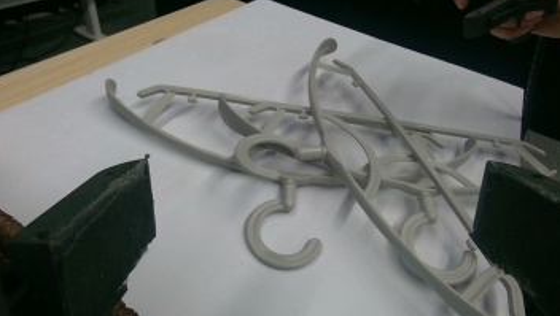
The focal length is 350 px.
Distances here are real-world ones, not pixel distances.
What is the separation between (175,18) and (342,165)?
461mm

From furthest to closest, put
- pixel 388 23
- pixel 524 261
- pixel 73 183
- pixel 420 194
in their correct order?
1. pixel 388 23
2. pixel 420 194
3. pixel 73 183
4. pixel 524 261

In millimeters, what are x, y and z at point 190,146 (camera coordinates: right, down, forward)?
(-90, -11, 345)

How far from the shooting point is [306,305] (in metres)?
0.256

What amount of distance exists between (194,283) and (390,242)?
162 millimetres

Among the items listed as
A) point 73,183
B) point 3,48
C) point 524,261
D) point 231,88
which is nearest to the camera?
point 524,261

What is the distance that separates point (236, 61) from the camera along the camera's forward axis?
0.504 meters

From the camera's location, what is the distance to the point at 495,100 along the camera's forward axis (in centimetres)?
51.7

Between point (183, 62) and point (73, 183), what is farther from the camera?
point (183, 62)

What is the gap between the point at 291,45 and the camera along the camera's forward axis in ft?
1.850

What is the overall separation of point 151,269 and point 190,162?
0.115m

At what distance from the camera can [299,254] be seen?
284mm

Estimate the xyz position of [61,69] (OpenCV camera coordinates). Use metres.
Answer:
(-0.295, -0.120, 0.462)

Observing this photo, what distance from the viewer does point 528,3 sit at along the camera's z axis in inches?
11.89

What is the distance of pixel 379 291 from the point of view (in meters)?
0.272

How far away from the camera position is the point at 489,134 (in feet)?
1.485

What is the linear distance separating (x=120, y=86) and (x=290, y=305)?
1.068 feet

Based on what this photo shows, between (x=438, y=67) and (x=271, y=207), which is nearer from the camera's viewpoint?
(x=271, y=207)

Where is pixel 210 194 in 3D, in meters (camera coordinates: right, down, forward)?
(-0.064, 0.034, 0.320)

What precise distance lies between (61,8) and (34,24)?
0.207 metres

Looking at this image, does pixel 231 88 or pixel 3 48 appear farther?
pixel 3 48

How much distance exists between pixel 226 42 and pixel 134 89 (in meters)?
0.184

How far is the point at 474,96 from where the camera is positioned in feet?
1.705
